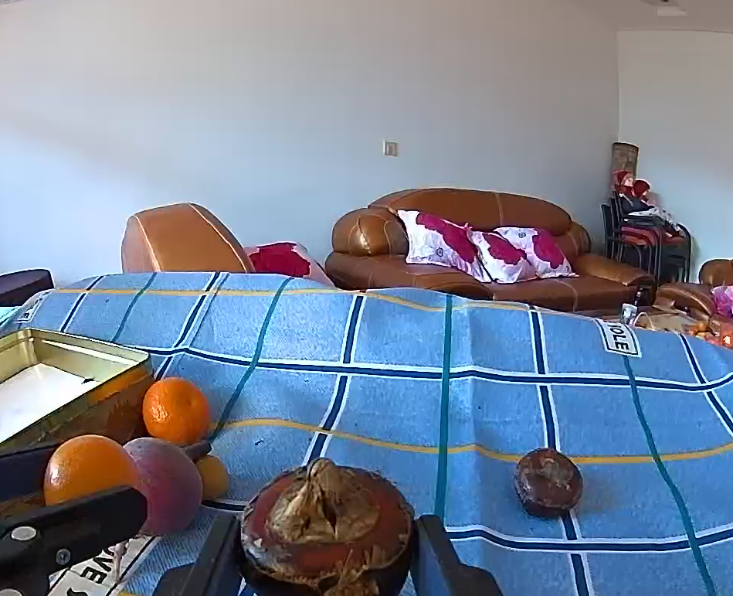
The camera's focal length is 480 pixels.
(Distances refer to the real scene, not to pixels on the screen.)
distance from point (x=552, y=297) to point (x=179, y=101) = 7.5 feet
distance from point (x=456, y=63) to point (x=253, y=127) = 5.0 feet
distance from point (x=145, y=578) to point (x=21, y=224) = 8.5 feet
